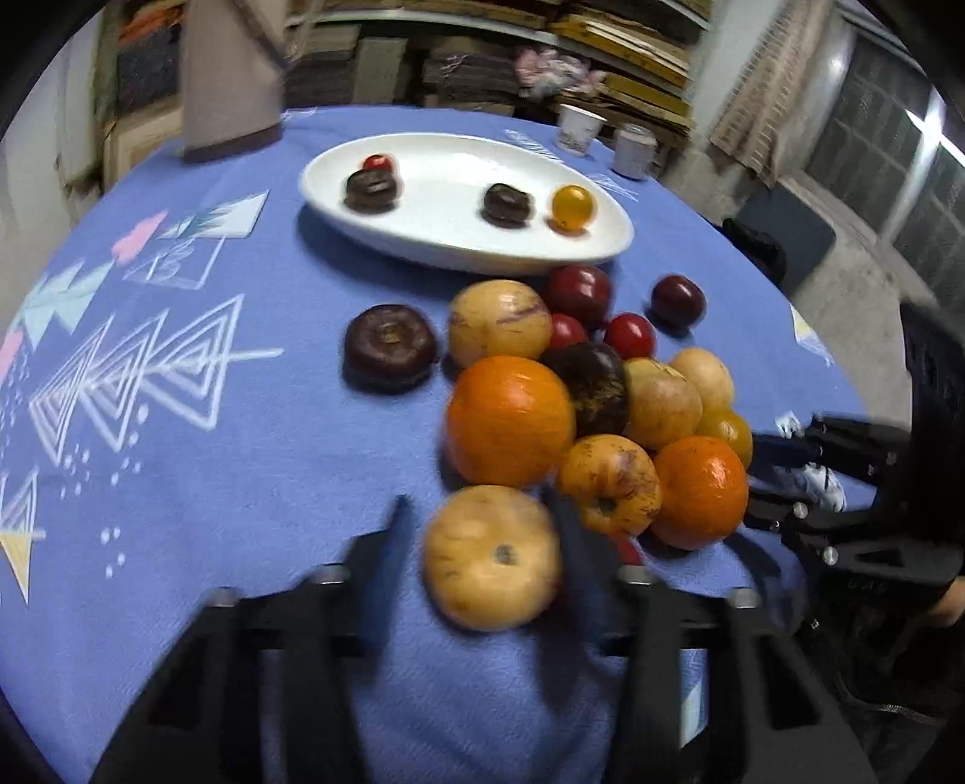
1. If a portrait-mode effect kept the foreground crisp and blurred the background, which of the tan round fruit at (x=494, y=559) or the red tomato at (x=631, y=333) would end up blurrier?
The red tomato
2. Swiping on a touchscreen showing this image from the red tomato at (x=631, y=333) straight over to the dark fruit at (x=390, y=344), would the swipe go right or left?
Left
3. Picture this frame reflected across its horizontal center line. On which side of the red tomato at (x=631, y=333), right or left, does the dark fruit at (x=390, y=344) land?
Left
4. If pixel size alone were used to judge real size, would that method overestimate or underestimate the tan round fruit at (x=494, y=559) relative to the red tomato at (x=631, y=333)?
Overestimate
